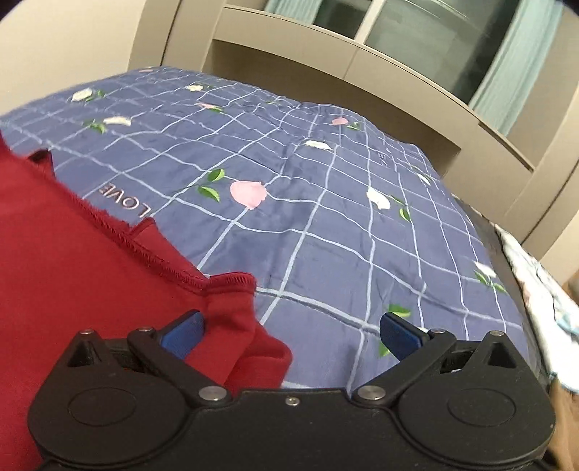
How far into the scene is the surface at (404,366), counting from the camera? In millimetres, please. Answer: About 66 millimetres
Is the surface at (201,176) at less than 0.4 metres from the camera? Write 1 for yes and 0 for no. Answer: 1
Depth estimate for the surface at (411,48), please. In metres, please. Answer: About 1.392 metres
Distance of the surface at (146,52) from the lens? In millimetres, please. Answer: About 1076 millimetres
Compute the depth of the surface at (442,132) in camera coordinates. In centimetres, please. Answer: About 108.1 centimetres
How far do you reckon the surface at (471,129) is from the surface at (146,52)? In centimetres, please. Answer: About 180.7 centimetres
